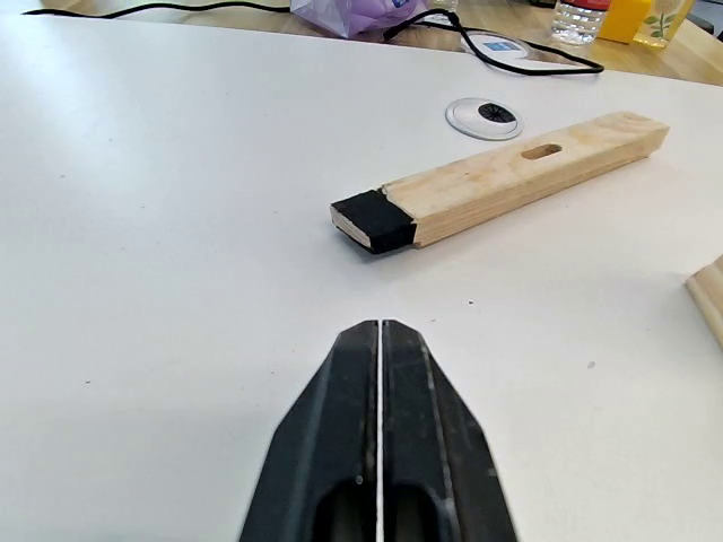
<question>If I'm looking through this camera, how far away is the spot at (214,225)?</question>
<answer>18.3 centimeters.</answer>
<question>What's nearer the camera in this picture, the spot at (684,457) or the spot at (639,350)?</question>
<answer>The spot at (684,457).</answer>
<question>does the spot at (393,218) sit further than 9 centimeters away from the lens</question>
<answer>Yes.</answer>
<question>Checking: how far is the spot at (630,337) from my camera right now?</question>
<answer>16.2 centimeters.</answer>
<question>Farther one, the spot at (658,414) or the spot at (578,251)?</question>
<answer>The spot at (578,251).</answer>
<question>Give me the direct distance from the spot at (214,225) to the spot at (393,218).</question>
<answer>9.7 centimeters.</answer>
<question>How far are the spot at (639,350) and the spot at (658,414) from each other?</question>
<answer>3.0 centimeters.</answer>
